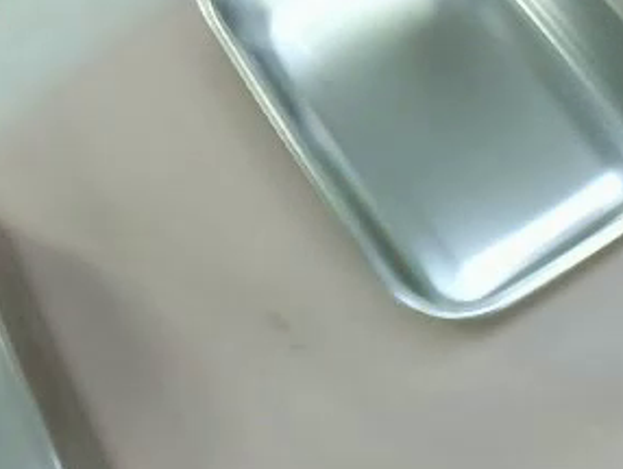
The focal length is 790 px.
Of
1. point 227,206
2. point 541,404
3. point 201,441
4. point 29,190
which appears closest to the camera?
point 541,404

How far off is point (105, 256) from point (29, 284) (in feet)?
0.137

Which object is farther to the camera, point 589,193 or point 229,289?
point 229,289

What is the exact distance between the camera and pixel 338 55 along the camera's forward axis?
0.338 metres

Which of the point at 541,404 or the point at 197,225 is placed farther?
the point at 197,225

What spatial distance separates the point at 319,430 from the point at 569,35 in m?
0.188

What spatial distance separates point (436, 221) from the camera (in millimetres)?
312

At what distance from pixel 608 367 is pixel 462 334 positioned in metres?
0.059

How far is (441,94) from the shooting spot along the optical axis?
32.2 cm

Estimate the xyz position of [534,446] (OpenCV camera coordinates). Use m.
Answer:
(0.085, 0.080, 0.284)

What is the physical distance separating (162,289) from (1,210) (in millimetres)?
100

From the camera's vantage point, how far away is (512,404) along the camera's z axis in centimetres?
29.0

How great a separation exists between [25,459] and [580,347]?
0.801 feet

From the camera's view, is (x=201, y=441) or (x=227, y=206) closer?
(x=201, y=441)

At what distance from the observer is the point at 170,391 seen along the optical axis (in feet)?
1.069

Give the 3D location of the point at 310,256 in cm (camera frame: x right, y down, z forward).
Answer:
(-0.1, 0.9, 32.5)

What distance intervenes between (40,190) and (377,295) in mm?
172

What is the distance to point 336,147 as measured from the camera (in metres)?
0.329

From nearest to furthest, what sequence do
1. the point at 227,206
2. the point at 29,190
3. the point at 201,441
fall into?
the point at 201,441, the point at 227,206, the point at 29,190

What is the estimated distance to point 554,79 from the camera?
12.13 inches

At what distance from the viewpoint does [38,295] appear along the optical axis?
0.353 m

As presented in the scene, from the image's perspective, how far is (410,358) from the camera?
0.305 meters

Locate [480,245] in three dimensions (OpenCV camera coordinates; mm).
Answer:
(66, 4, 304)
